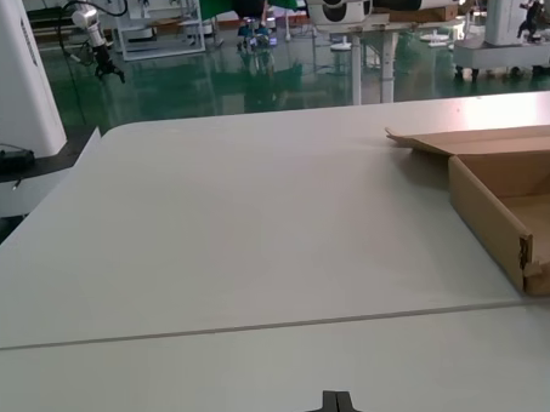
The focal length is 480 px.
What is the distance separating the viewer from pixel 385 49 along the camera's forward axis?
8.043 ft

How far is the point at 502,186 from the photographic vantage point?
0.498m

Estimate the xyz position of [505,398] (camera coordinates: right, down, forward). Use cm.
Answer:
(14.3, 11.9, 27.9)

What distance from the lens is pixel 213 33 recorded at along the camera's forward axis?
5489 millimetres

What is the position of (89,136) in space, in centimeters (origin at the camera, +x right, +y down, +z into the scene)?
(-87.3, -32.7, 232.4)

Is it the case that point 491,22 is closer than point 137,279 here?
No

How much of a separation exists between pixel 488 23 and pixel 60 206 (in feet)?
12.556

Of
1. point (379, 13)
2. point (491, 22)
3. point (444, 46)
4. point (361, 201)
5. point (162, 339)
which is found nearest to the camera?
point (162, 339)

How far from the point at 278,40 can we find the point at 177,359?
538.4 centimetres

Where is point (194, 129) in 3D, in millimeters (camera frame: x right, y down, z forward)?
(-136, -131, 834)

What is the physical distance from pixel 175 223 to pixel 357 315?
0.815 ft

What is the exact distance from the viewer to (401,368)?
310 mm

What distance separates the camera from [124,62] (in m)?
5.037

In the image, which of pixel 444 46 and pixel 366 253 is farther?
pixel 444 46

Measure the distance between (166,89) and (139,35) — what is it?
5.114 feet

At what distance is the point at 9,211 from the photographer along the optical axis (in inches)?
78.61

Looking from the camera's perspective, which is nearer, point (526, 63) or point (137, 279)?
point (137, 279)

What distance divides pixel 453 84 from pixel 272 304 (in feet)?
12.282

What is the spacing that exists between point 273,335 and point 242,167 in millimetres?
341

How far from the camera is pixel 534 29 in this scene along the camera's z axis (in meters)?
3.549

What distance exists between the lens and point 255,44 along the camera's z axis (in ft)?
16.385

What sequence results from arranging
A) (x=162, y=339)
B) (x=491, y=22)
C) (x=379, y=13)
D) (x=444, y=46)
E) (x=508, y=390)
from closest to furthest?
(x=508, y=390) < (x=162, y=339) < (x=379, y=13) < (x=491, y=22) < (x=444, y=46)

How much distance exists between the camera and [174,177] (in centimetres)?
64.8
